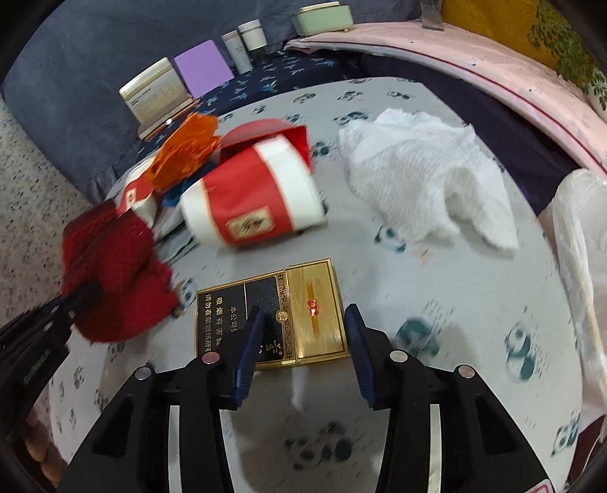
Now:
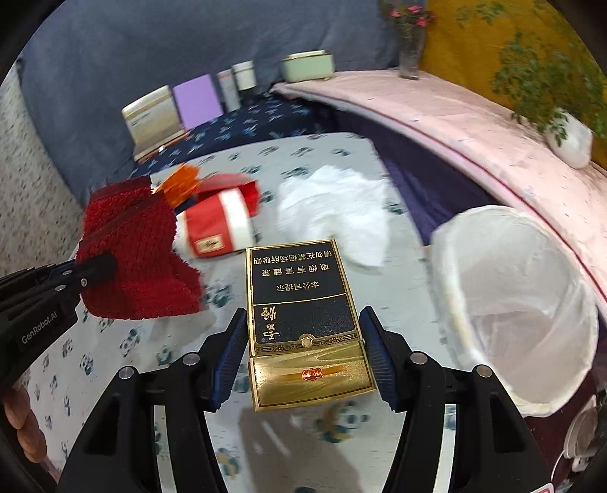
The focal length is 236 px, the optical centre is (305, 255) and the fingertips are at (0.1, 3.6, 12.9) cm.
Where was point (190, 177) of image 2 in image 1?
[206, 131]
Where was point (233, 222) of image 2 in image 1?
[284, 184]
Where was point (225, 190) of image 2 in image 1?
[264, 139]
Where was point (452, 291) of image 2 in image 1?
[585, 280]
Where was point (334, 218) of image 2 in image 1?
[466, 174]
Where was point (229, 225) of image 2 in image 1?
[280, 190]
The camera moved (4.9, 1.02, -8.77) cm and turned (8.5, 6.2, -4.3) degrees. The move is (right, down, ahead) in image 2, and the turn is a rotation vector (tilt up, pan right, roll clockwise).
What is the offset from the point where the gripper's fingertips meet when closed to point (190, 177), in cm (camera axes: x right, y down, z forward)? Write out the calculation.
Match in image 1: (206, 131)
Lens distortion: too large to triangulate
Depth ≈ 27.5 cm
Right of the camera ≈ -15.3 cm
Down from the camera ≈ -10.4 cm
Offset = (right, down, depth) − fingertips = (-15.3, -10.4, 27.5) − (0.1, 3.6, 12.9) = (-15.4, -14.0, 14.6) cm
Between the fingers? no
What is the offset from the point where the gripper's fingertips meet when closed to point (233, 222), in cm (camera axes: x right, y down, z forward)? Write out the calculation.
Match in image 1: (284, 184)
Lens distortion: too large to triangulate
Depth ≈ 23.3 cm
Right of the camera ≈ -7.4 cm
Down from the camera ≈ -3.4 cm
Offset = (right, down, depth) − fingertips = (-7.4, -3.4, 23.3) − (0.1, 3.6, 12.9) = (-7.5, -7.0, 10.4) cm
Between the fingers? no
